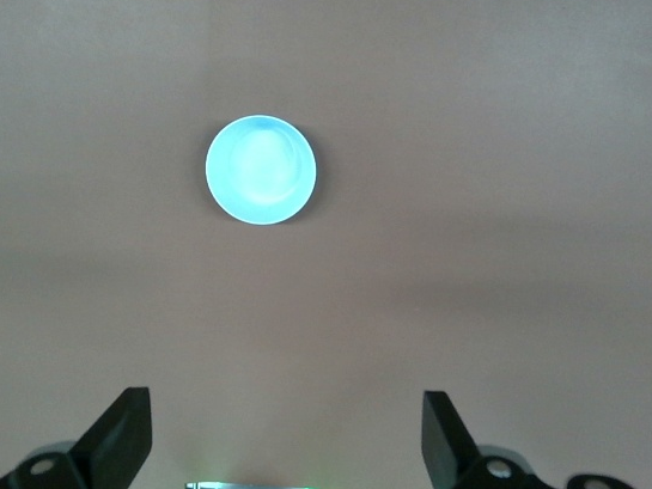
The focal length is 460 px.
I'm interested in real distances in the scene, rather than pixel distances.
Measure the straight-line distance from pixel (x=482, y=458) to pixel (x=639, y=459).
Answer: 760 millimetres
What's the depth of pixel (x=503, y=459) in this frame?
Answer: 109 millimetres
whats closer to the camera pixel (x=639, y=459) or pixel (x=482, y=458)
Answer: pixel (x=482, y=458)
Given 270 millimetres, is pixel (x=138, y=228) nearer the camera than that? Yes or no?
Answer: no
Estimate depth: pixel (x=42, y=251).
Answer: 565 millimetres
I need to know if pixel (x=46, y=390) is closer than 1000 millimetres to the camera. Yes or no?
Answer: yes
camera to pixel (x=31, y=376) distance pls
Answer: 618 millimetres
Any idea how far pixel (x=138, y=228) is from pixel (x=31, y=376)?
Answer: 264 millimetres
